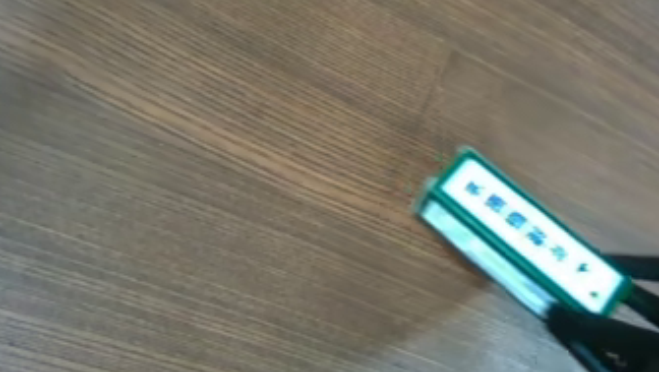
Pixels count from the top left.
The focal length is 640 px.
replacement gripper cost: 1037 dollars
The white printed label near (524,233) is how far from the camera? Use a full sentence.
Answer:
Relative to the camera, the white printed label near (524,233) sits at a depth of 0.282 m.
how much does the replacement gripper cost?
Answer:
the replacement gripper costs 1037 dollars.
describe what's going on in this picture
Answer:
a small green and white box with blurry printed characters on it is by the black gripper at the lower right. below it is a brown wood-grain surface, which fills most of the view and is otherwise empty.
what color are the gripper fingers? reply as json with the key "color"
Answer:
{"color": "black"}
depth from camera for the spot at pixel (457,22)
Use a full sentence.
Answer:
From the look of it, the spot at pixel (457,22) is 0.325 m from the camera.
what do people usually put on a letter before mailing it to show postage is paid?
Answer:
a stamp
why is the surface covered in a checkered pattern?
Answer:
it isn't checkered, it has a brown wood-grain pattern.
